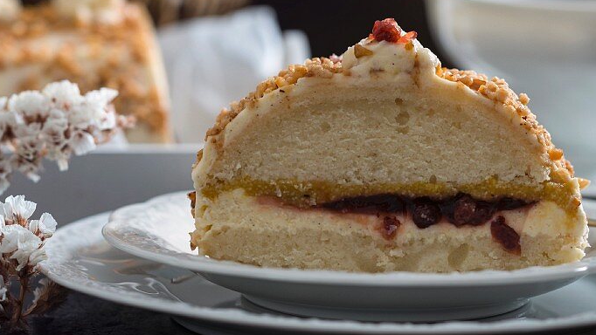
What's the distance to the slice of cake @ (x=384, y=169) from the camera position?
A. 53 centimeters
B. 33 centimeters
A. 53 centimeters

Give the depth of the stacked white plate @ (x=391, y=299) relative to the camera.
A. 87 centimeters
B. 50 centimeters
B. 50 centimeters

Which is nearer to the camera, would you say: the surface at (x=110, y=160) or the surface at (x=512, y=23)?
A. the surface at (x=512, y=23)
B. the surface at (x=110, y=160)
B. the surface at (x=110, y=160)

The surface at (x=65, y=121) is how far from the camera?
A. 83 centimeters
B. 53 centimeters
B. 53 centimeters

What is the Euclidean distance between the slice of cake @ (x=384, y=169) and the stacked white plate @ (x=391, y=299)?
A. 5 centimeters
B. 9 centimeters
A. 5 centimeters

